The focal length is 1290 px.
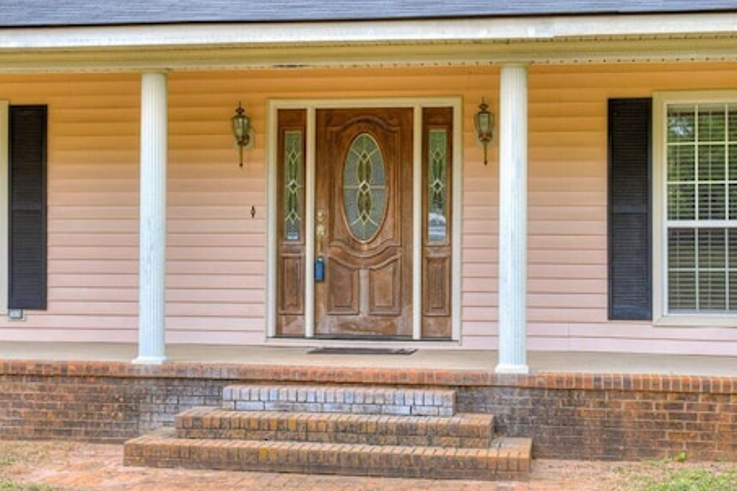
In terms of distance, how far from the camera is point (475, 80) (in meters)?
10.4

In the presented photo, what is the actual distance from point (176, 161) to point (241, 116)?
0.70 meters

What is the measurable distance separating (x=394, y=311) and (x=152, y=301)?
2.18 m

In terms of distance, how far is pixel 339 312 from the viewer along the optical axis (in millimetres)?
10632

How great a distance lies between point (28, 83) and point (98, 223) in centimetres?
133

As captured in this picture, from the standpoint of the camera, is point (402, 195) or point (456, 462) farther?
point (402, 195)

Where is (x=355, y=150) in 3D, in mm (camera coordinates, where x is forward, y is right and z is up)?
(10573, -107, 779)

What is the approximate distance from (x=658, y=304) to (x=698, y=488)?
2.81m

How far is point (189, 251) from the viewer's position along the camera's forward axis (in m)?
10.8

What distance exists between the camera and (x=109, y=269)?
35.6 feet

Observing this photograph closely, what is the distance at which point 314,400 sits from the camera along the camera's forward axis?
8.77m

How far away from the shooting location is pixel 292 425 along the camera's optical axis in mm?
8551

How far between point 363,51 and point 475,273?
230cm

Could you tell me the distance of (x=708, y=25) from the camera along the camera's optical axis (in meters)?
8.25

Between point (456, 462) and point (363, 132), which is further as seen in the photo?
point (363, 132)

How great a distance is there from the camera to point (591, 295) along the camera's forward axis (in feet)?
33.7

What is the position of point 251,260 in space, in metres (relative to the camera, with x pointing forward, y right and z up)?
(10.68, -0.97, -0.13)

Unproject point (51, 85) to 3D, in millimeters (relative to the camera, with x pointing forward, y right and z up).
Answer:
(10821, -2680, 1354)

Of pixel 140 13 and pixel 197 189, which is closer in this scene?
pixel 140 13

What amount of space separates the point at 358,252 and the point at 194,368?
201 centimetres

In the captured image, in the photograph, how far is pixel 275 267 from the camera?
35.1 feet
